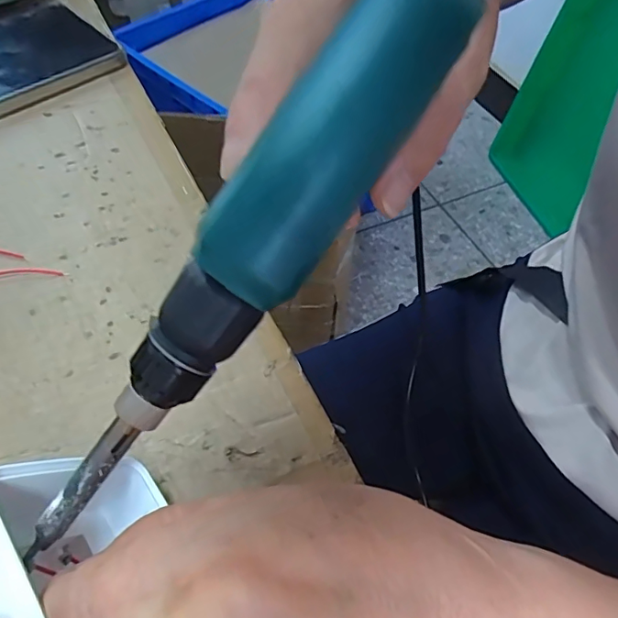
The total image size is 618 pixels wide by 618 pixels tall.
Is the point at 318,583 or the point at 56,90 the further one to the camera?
the point at 56,90

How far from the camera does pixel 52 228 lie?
0.863 feet

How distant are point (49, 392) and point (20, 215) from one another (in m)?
0.110

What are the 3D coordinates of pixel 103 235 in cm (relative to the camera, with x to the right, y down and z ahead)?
(-10.3, -3.5, 26.1)

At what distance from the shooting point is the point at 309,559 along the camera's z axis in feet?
0.318

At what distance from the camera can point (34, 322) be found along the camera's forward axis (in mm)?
228

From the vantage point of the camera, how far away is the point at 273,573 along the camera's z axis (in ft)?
0.299

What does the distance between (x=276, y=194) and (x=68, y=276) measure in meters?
0.166

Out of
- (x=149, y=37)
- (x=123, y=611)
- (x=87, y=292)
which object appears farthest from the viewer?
(x=149, y=37)

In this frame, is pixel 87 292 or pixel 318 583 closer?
pixel 318 583

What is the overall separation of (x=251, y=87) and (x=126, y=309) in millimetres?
132

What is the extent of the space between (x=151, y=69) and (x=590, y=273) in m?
1.160

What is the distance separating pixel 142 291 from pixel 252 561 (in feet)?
0.560

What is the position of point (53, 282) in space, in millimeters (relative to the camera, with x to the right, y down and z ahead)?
(-118, -10, 240)

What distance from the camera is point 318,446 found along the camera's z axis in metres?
0.195

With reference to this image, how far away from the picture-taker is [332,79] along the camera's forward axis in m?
0.112

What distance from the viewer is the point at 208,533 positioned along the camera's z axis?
0.098 metres

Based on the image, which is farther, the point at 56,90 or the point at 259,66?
the point at 56,90

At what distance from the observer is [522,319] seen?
344mm

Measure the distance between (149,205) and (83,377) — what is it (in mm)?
102

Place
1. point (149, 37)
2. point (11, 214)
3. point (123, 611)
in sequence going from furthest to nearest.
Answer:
point (149, 37)
point (11, 214)
point (123, 611)

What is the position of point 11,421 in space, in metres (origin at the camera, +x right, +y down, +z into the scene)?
(-0.117, 0.045, 0.198)

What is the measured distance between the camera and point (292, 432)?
0.197 meters
